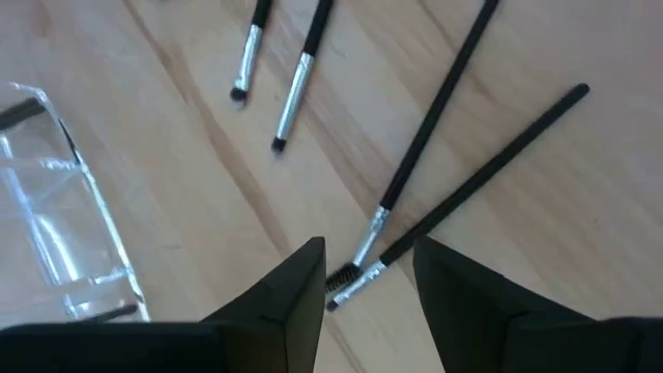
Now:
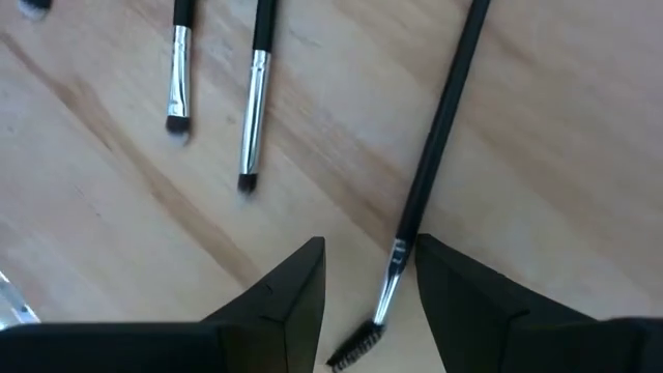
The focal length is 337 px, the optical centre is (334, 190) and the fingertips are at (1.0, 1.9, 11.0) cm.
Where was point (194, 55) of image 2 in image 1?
[260, 48]
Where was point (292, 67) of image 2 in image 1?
[326, 70]
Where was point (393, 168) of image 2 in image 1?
[383, 156]
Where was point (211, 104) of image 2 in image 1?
[266, 84]
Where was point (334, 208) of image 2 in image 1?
[334, 175]
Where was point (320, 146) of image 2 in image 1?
[334, 130]
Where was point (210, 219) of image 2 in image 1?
[248, 165]
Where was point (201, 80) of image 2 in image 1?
[262, 66]
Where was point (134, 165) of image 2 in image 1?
[203, 118]
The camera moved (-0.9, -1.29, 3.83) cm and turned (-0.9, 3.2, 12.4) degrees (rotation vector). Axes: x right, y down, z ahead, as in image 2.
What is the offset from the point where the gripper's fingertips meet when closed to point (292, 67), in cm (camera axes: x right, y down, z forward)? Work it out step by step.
In image 1: (326, 70)
Lens distortion: small
Without the rotation = (326, 70) rotated by (0.9, -3.2, -12.4) degrees = (281, 70)
Parallax in x = 281 - 292 = -11 px
Pixels from centre = 281 - 334 = -53 px
Depth = (focal length * move right - pixels from centre * move ahead) / parallax = (337 * (-0.9) - (-53) * 3.83) / (-11) = (-303.3 - (-202.99)) / (-11) = -100.31 / (-11) = 9.1 cm
Right of the camera = (x - centre x) * depth / focal length = (292 - 334) * 9.1 / 337 = -1.1 cm
Down from the camera = (y - centre y) * depth / focal length = (67 - 190) * 9.1 / 337 = -3.3 cm
Offset = (right, down, depth) - fingertips = (-1.1, -3.3, 9.1) - (1.0, 1.9, 11.0) = (-2.1, -5.2, -1.9) cm
If I closed now, would that point be between the fingertips? no
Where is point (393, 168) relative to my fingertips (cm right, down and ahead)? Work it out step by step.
In image 1: (383, 156)
Lens distortion: small
Without the rotation = (383, 156) rotated by (0.9, -3.2, -12.4) degrees = (355, 143)
Parallax in x = 355 - 393 = -38 px
Pixels from centre = 355 - 334 = 21 px
Depth = (focal length * move right - pixels from centre * move ahead) / parallax = (337 * (-0.9) - 21 * 3.83) / (-38) = (-303.3 - 80.43) / (-38) = -383.73 / (-38) = 10.1 cm
Right of the camera = (x - centre x) * depth / focal length = (393 - 334) * 10.1 / 337 = 1.8 cm
Down from the camera = (y - centre y) * depth / focal length = (168 - 190) * 10.1 / 337 = -0.7 cm
Offset = (right, down, depth) - fingertips = (1.8, -0.7, 10.1) - (1.0, 1.9, 11.0) = (0.8, -2.6, -0.9) cm
If I closed now, would that point be between the fingertips? no
